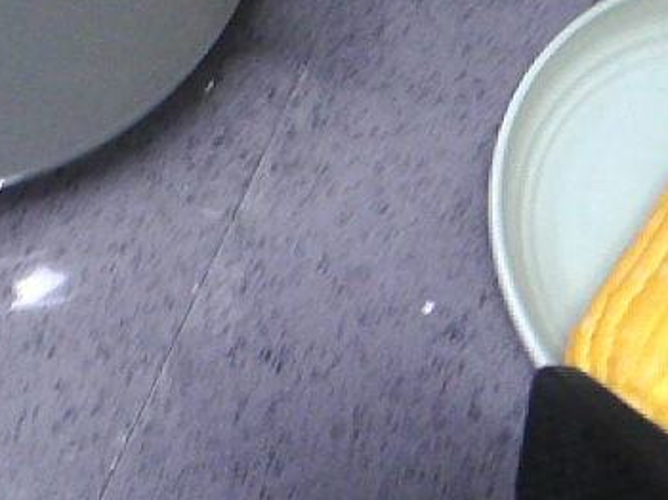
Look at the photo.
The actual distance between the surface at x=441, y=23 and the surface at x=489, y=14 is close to 1.9 centimeters.
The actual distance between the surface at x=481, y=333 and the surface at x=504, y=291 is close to 2.6 centimeters.
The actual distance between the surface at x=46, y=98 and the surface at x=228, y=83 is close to 9.9 centimeters.
